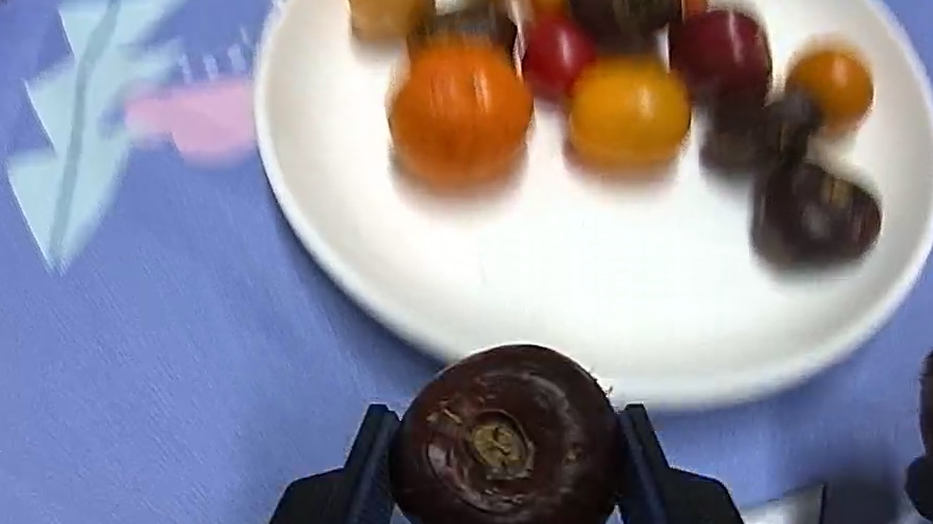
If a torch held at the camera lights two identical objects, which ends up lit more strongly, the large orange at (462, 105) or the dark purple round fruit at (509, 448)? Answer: the dark purple round fruit
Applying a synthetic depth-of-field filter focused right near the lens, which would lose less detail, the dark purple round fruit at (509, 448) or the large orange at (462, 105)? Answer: the dark purple round fruit
